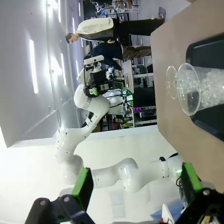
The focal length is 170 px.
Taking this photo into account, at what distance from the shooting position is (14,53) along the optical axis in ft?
7.265

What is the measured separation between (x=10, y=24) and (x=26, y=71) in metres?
0.876

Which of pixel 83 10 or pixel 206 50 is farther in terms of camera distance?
pixel 83 10

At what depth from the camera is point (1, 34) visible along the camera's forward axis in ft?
6.109

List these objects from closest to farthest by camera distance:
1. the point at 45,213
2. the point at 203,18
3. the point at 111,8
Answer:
the point at 45,213 → the point at 203,18 → the point at 111,8

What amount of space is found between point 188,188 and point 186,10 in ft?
2.031

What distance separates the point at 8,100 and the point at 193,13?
2312 mm

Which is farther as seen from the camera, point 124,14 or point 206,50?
point 124,14

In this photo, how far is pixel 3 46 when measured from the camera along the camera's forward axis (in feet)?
6.355

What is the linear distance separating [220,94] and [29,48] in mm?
3172

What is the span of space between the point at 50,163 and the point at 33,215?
136.3 cm

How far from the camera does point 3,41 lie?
6.258 feet

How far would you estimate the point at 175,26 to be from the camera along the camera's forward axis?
0.653m

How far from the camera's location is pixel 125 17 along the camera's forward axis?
4890mm

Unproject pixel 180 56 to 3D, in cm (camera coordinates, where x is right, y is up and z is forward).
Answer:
(29.4, 24.3, 66.7)

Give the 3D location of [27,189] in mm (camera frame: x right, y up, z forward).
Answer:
(-784, -703, 1321)

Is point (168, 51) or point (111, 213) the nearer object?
point (168, 51)

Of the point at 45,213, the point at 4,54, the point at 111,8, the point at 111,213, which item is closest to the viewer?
the point at 45,213

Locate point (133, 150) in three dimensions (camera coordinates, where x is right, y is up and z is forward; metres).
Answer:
(0.166, -0.297, 1.284)

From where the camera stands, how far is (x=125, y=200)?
1.323 m

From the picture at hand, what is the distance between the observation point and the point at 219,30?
0.345 m

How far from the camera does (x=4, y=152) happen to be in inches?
52.86

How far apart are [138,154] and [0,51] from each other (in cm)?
216.6
